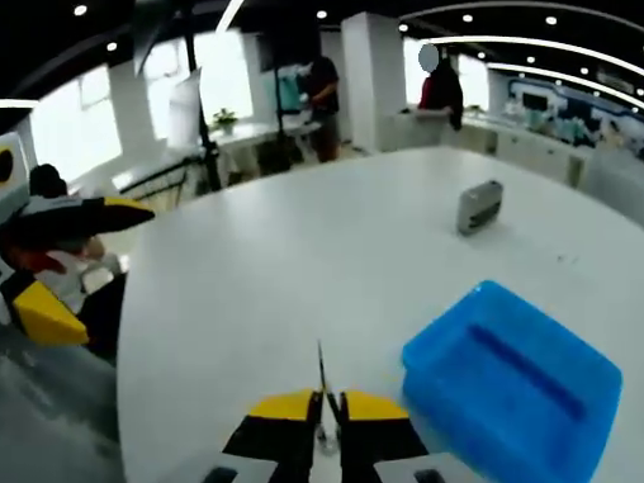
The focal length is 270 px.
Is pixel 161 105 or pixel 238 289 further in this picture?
pixel 161 105

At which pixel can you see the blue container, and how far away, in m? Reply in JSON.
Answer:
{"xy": [512, 384], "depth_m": 0.163}

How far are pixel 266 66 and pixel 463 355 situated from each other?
6.402 feet

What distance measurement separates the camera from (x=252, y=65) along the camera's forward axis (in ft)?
11.406

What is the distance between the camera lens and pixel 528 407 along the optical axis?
14.0 cm

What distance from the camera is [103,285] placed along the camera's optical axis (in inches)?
24.44

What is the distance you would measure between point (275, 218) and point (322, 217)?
87 mm

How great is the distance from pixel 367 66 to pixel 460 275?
12.631ft

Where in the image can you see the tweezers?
(322, 379)

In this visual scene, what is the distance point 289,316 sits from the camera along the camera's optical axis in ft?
0.898

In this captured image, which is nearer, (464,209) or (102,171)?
(464,209)

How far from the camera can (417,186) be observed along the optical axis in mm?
583

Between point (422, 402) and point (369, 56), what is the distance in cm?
399.6

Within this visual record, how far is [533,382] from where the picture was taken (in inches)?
6.18

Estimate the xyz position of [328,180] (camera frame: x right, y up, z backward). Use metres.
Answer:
(0.017, 0.152, -0.662)

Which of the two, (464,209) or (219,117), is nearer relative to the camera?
(464,209)

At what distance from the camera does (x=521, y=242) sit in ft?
1.152

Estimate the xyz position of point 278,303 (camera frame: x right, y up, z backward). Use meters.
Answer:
(-0.049, -0.069, -0.293)

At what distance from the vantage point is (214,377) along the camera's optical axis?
8.27 inches
